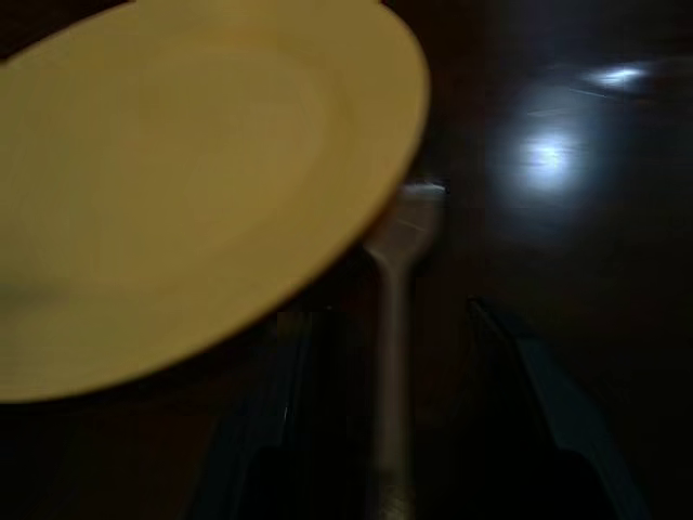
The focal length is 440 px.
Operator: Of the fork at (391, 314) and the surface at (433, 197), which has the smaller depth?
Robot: fork at (391, 314)
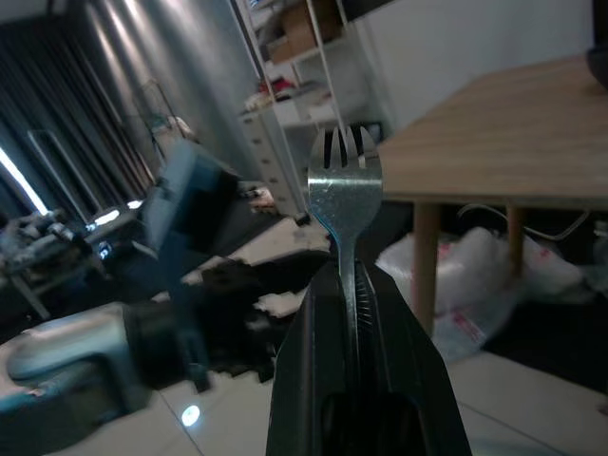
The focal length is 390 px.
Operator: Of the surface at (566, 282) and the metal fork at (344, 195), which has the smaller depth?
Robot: metal fork at (344, 195)
